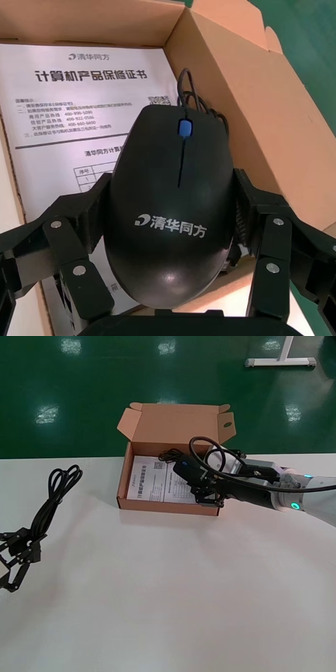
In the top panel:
Along the camera's viewing axis, the black mouse at (173, 202) is 12.5 centimeters out.
The difference in camera distance, the printed sheet at (62, 105) minus the spot at pixel (168, 146), is 10.6 centimeters.
When the spot at pixel (322, 244) and the spot at pixel (196, 70) are compared by distance to the camera, the closer is the spot at pixel (322, 244).
